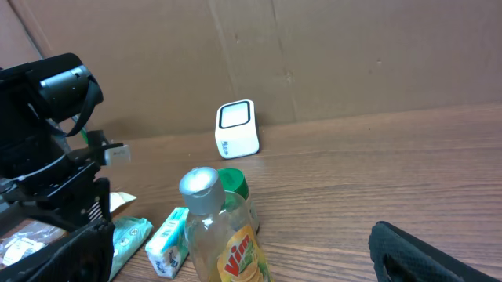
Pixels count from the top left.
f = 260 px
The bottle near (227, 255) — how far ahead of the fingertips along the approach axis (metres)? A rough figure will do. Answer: 0.07
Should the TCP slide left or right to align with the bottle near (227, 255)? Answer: left
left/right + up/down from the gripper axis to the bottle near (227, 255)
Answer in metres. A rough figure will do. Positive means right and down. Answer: [-0.02, 0.09]
